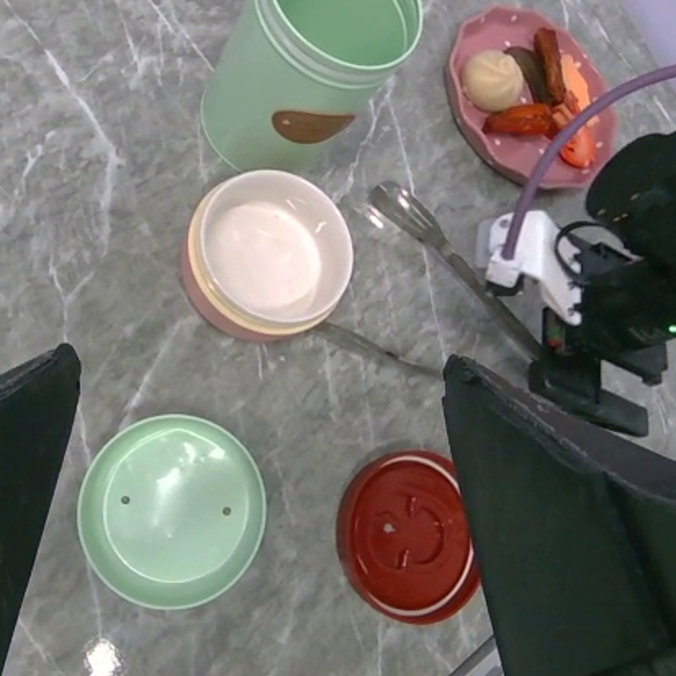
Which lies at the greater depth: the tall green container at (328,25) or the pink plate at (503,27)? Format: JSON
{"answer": "pink plate"}
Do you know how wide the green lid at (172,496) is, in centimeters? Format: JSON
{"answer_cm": 11.4}
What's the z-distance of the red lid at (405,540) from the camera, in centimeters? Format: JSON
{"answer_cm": 45.9}
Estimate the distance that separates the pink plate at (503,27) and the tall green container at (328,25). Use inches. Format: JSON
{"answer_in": 10.5}
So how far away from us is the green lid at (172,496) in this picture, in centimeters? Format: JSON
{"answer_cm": 40.6}
